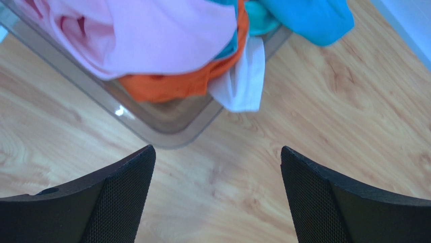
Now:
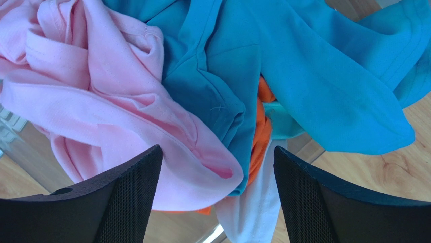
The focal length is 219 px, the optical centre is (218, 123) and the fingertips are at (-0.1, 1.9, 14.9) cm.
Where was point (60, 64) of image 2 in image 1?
out of view
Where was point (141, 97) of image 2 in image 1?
out of view
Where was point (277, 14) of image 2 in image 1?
out of view
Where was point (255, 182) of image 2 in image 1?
[241, 58]
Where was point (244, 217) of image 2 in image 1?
[236, 84]
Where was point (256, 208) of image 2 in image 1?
[245, 77]
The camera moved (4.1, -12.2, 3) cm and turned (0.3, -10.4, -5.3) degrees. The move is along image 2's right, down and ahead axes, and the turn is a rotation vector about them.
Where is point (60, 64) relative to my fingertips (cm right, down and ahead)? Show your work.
In image 1: out of view, so can't triangulate
Estimated depth ≈ 18.2 cm
Right of the camera ≈ -13.3 cm
Down from the camera ≈ -5.0 cm
From the fingertips = (right, down, depth) - fingertips = (-13.3, -5.0, 18.2) - (-0.1, 1.9, 14.9) = (-13.2, -6.9, 3.3) cm
Between the fingers? no
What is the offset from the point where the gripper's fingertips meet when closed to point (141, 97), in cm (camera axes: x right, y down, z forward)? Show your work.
In image 1: out of view, so can't triangulate
Estimated depth ≈ 16.5 cm
Right of the camera = (x - centre x) * depth / focal length = (141 - 218) * 16.5 / 219 = -5.8 cm
Down from the camera = (y - centre y) * depth / focal length = (97 - 123) * 16.5 / 219 = -2.0 cm
From the fingertips = (right, down, depth) - fingertips = (-5.8, -2.0, 16.5) - (-0.1, 1.9, 14.9) = (-5.7, -3.9, 1.6) cm
Between the fingers? no
